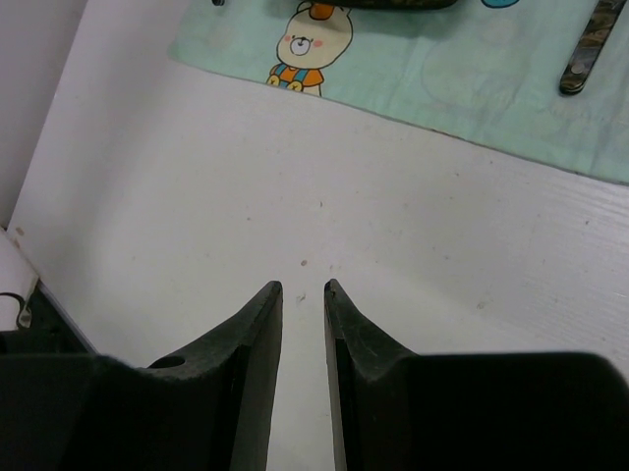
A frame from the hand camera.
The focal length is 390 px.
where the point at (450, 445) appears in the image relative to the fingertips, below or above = below
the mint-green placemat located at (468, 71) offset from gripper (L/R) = 0.104 m right
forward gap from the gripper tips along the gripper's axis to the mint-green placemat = 0.160 m
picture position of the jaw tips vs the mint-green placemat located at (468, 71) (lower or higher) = lower
